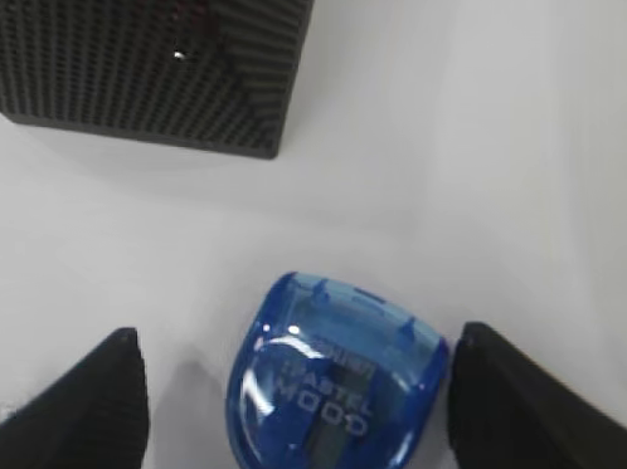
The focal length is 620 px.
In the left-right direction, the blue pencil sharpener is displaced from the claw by 0.7 centimeters to the right.
